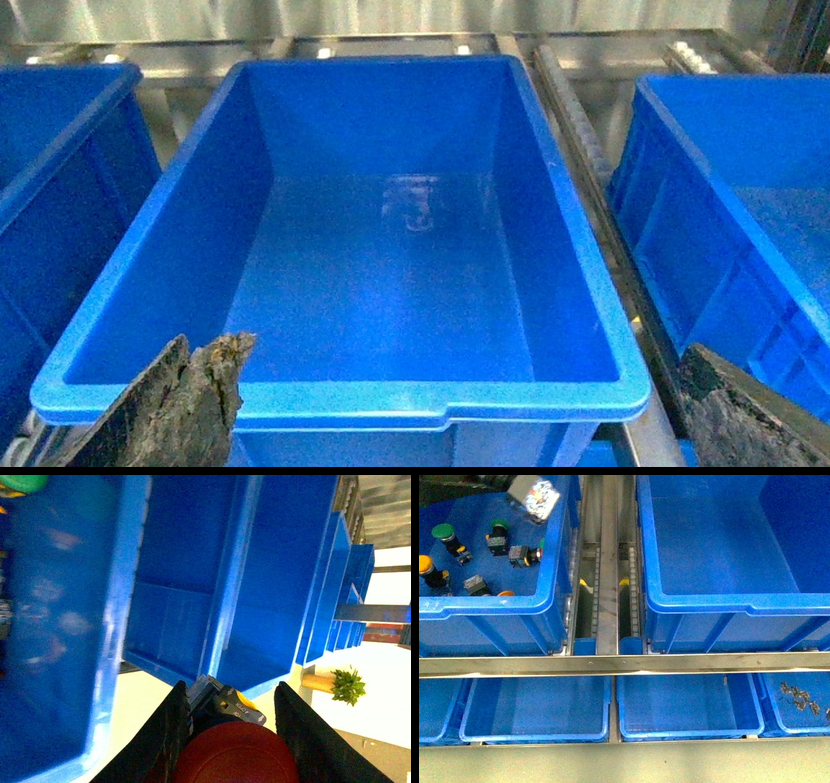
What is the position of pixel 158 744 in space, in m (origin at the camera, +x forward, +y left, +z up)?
(0.064, 0.012, -0.028)

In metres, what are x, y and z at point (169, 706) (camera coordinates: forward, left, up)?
(0.078, 0.011, -0.022)

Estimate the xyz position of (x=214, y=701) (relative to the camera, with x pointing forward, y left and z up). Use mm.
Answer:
(102, -4, -28)

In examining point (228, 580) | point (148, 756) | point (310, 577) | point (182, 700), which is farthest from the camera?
point (310, 577)

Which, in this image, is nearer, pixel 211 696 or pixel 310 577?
pixel 211 696

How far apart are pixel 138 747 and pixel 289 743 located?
0.143ft

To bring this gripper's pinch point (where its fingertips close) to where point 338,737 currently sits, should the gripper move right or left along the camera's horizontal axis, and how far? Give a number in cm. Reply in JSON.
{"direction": "right", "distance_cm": 2.7}

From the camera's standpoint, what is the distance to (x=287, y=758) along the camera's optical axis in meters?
0.068

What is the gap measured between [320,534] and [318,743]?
53.1cm

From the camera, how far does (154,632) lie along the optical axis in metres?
0.318

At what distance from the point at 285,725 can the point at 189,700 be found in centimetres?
4.0

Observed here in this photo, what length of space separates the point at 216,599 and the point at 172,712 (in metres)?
0.196

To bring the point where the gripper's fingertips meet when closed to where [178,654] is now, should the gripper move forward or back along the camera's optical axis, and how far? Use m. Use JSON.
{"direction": "forward", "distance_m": 0.191}

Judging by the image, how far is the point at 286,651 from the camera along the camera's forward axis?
0.544 metres

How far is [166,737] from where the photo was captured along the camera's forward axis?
0.219 ft

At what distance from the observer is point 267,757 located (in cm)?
6.6

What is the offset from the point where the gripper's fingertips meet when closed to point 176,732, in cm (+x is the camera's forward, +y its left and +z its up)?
(-3.1, 1.7, -0.6)

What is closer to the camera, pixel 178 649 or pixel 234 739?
pixel 234 739

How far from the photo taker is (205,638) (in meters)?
0.270

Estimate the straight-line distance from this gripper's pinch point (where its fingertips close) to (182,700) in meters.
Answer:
0.024

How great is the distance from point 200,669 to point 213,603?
7.2cm

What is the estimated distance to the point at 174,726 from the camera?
2.82 inches

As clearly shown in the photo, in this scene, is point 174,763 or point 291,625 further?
point 291,625

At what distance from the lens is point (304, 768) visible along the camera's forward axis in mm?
68

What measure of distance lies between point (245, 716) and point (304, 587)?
47.3 cm

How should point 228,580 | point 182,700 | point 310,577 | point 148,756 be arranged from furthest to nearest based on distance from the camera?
point 310,577 > point 228,580 > point 182,700 > point 148,756

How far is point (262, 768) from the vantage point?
2.54 inches
